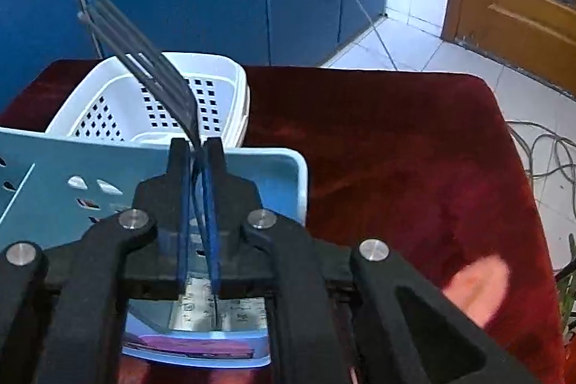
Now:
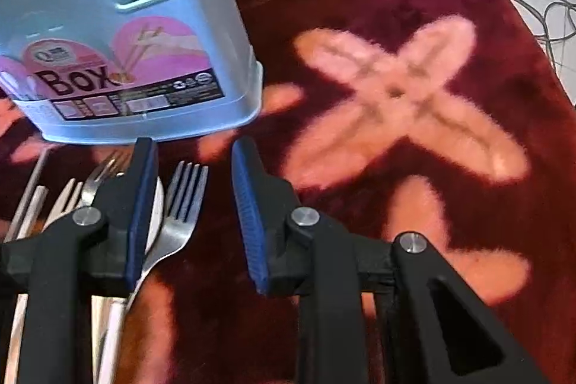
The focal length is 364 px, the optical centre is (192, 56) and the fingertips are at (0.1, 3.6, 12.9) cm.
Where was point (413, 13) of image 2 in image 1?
[456, 251]
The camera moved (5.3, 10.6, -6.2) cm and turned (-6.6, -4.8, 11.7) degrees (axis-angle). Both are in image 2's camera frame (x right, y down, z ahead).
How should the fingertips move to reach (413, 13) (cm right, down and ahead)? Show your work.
Match in image 1: (456, 251)
Lens distortion: too large to triangulate
Estimated depth ≈ 23.6 cm
Right of the camera ≈ 16.7 cm
Down from the camera ≈ -3.2 cm
From the fingertips = (right, down, depth) − fingertips = (16.7, -3.2, 23.6) − (0.1, 3.6, 12.9) = (16.6, -6.8, 10.7) cm
Between the fingers? no
